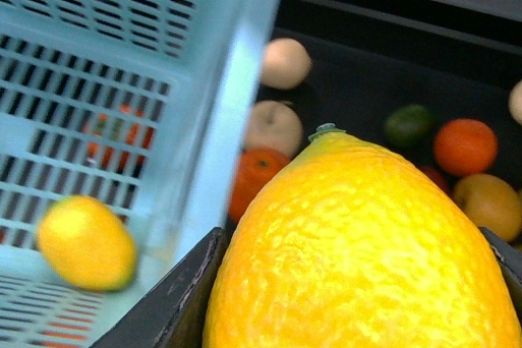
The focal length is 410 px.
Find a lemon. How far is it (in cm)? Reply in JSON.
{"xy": [364, 250], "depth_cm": 6.5}
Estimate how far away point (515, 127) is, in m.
0.641
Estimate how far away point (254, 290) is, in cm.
6.6
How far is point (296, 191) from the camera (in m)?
0.074
